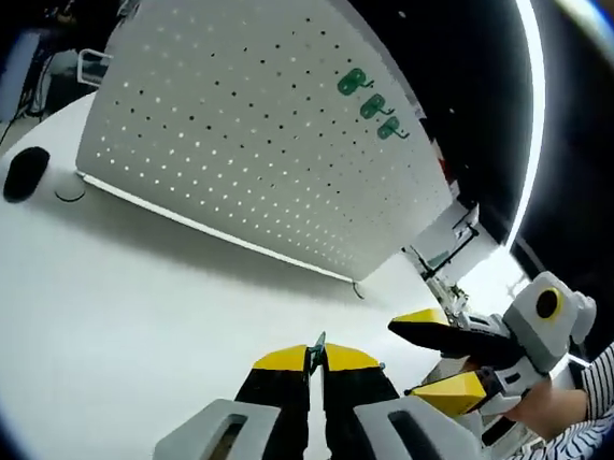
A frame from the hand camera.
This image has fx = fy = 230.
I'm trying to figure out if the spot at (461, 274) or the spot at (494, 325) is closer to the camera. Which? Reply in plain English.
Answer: The nearer one is the spot at (494, 325).
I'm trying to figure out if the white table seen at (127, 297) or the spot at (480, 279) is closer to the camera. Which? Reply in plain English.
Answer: The nearer one is the white table seen at (127, 297).
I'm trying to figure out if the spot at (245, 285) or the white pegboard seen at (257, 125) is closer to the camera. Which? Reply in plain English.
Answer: The nearer one is the white pegboard seen at (257, 125).
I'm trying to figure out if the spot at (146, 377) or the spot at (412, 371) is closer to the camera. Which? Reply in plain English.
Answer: The nearer one is the spot at (146, 377).
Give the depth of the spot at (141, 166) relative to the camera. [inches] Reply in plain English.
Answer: It's about 9.3 inches away.
